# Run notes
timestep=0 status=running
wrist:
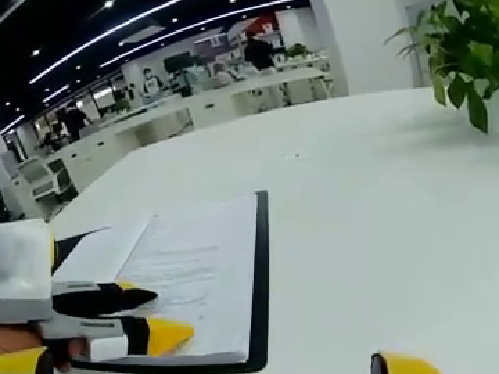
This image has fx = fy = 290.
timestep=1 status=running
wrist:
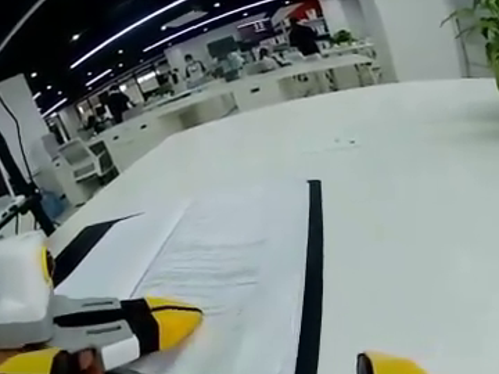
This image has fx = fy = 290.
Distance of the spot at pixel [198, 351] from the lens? 19.5 cm
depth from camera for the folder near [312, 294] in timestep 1 23.3 cm
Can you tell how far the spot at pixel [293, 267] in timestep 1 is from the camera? 25.9 cm
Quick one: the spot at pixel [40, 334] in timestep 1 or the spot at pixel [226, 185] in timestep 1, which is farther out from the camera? the spot at pixel [226, 185] in timestep 1
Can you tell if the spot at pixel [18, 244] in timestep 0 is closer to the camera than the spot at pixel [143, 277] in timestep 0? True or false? true
